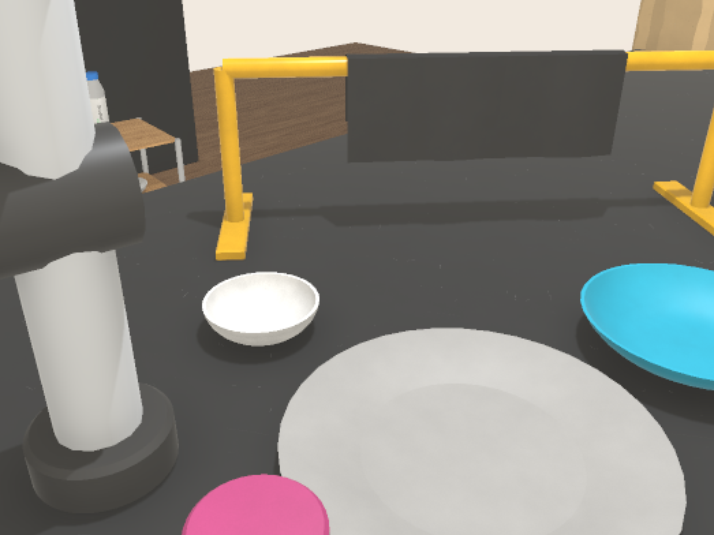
the bowl at (261, 307)–the plate at (482, 460) distance (inches): 9.8
camera depth of point (33, 399) (inches): 19.7
camera range to the plate at (482, 460) (inches): 17.6
the bowl at (261, 307) camera depth (inches): 23.9
point (554, 532) camera range (inches): 15.6
point (138, 431) z-depth (inches): 16.6
